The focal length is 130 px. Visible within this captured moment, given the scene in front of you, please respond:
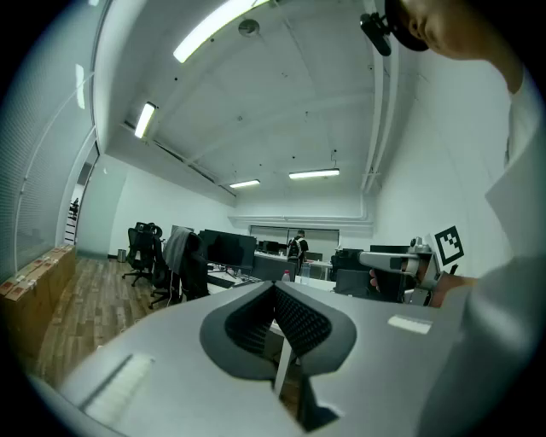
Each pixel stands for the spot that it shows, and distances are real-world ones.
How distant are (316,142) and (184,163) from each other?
4285mm

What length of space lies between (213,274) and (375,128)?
111.35 inches

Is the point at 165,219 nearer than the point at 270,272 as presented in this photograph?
No

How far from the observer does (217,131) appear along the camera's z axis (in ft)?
8.79

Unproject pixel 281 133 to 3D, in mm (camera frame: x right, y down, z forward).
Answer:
(194, -1893, 2584)

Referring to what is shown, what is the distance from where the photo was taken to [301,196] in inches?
178.15

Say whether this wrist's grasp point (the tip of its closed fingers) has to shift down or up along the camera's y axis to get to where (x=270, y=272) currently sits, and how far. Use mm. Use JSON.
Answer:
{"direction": "down", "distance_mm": 511}

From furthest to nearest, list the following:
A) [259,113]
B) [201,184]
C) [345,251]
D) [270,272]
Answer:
[201,184], [345,251], [259,113], [270,272]

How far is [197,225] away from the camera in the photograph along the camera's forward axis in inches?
168.10

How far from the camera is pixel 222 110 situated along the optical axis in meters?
2.09

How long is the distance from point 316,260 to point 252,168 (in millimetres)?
3645

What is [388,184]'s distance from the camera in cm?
219.2

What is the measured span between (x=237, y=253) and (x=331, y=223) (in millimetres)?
3484

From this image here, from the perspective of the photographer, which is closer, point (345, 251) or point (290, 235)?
point (345, 251)

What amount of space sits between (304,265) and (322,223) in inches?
121.54

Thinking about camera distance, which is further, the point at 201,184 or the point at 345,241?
the point at 201,184

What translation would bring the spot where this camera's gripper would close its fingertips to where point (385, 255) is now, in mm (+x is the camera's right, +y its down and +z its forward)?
(171, 7, 50)

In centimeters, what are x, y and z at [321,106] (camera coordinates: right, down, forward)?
(81.1, -185.6, 166.1)

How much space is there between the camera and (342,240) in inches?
146.20

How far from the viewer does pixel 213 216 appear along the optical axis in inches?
195.35

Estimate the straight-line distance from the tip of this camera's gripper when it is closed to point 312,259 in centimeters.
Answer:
414.4

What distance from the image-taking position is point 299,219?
4.14 m

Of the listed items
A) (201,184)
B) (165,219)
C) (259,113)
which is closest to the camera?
(259,113)

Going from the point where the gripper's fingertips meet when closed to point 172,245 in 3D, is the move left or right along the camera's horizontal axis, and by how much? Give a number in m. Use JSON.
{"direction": "left", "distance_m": 0.741}

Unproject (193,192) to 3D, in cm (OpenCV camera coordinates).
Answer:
(-287.1, -90.4, 417.0)

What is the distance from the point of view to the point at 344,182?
3.79 metres

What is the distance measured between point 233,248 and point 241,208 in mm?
4733
